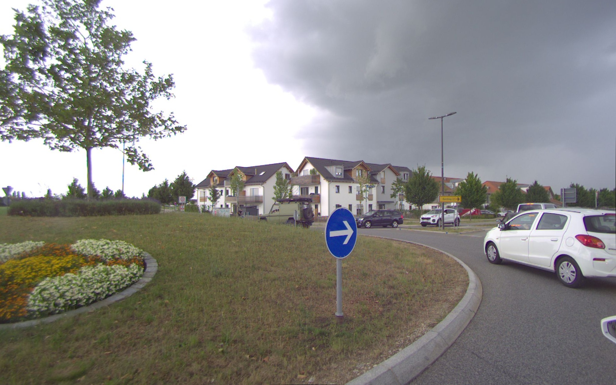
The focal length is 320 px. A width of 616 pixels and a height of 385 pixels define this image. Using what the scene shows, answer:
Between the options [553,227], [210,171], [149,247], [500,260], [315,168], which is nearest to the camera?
[149,247]

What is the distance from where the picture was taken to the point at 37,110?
29.2 feet

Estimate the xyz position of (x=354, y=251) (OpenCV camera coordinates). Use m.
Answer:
(1.09, 1.35, 7.83)

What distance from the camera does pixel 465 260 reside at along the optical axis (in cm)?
845

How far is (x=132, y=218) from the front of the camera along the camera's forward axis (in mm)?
8401

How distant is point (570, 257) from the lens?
234 inches

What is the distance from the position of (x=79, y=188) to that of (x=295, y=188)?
31664 mm

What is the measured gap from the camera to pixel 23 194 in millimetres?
9505

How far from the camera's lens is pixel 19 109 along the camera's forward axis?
899 cm

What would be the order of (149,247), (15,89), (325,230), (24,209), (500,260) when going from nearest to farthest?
(325,230), (149,247), (500,260), (24,209), (15,89)

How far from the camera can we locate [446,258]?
824 cm

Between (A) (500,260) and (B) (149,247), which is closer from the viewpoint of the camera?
(B) (149,247)

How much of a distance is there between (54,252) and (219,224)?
14.2 feet

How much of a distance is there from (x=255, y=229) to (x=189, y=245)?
260 cm

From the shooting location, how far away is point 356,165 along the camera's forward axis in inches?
1749

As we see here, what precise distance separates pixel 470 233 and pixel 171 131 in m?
17.1

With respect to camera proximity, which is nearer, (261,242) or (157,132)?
(261,242)

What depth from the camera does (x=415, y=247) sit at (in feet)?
35.6

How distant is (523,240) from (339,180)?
43.9 meters

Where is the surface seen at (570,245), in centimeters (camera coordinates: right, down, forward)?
(490, 92, 594)

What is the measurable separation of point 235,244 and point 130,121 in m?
8.01

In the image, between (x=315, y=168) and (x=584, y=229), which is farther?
(x=315, y=168)

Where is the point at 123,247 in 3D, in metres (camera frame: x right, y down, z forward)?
(-3.03, 0.81, 5.11)
